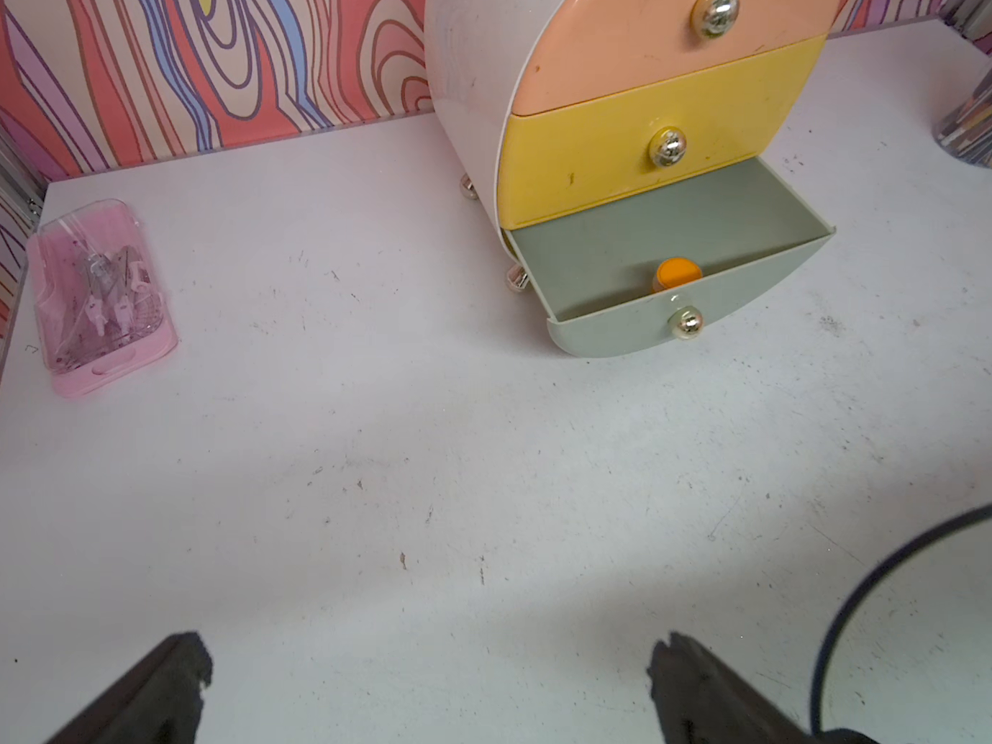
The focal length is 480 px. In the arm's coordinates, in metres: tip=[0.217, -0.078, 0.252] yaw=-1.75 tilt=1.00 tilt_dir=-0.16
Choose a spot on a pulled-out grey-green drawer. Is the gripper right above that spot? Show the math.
Pulled-out grey-green drawer: pixel (667, 220)
Where the gripper would land: (442, 685)
Error right in the picture ≈ 0.187 m
Error up in the picture ≈ 0.297 m
Picture right, in the arm's axes = (cos(yaw), sin(yaw)) = (cos(-1.75), sin(-1.75)) = (-0.178, -0.984)
Picture up, in the arm's axes = (-sin(yaw), cos(yaw)) = (0.984, -0.178)
Move = error right · picture right + error up · picture up = 0.187 · (-0.178, -0.984) + 0.297 · (0.984, -0.178) = (0.259, -0.237) m
New position = tip + move = (0.217, -0.078) + (0.259, -0.237) = (0.476, -0.315) m
Distance to move = √(0.259² + (-0.237)²) = 0.351 m
Lined up (within 0.02 m)? 0.351 ≥ 0.02, so no
